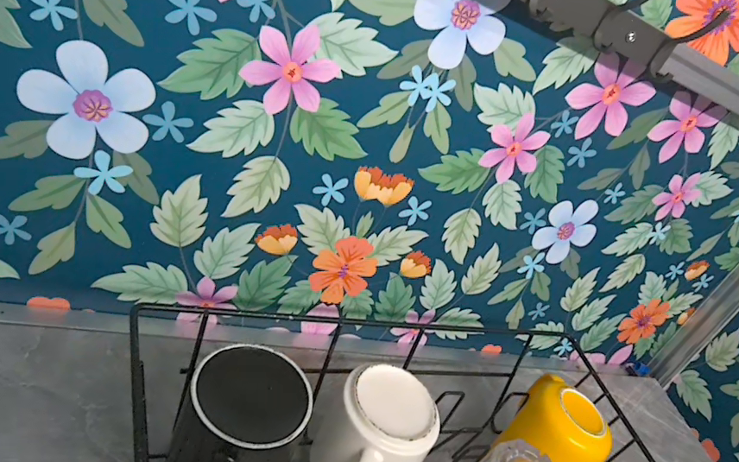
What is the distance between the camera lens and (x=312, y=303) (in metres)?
0.635

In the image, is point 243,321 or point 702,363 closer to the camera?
point 243,321

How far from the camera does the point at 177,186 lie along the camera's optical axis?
517 mm

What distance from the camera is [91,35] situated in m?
0.433

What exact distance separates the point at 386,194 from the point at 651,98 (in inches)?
11.73

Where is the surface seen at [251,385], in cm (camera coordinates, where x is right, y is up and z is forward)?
(-7.5, -9.6, 39.3)

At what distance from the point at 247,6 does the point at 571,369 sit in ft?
2.065

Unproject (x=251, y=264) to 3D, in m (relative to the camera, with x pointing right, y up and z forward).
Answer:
(-0.112, -0.032, 0.585)

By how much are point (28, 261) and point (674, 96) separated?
2.085 feet

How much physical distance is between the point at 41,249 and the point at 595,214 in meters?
0.566

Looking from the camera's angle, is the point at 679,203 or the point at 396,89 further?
the point at 679,203

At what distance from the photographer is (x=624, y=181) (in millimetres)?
650

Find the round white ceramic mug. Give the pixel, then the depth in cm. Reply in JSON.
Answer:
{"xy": [378, 442], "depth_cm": 41.8}

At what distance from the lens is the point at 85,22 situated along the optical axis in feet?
1.400

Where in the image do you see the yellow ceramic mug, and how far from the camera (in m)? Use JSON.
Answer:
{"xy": [549, 433], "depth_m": 0.488}

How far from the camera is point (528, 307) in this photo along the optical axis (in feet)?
2.428

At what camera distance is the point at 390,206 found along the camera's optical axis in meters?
0.589

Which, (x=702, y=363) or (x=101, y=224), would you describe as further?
(x=702, y=363)

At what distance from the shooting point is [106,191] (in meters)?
0.504
